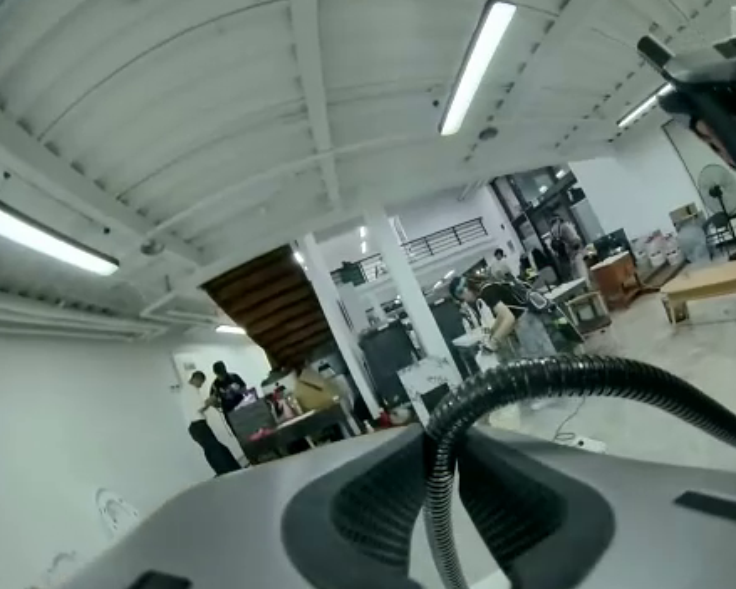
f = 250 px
line length the point at column 213, row 398 to the point at column 552, row 143 (cm) = 603
farther object (the point at column 418, row 398 | the point at column 270, row 244) = point at column 270, row 244
camera depth of the point at column 639, row 319 (cm) = 191
camera range to the point at column 438, row 146 (cm) = 254
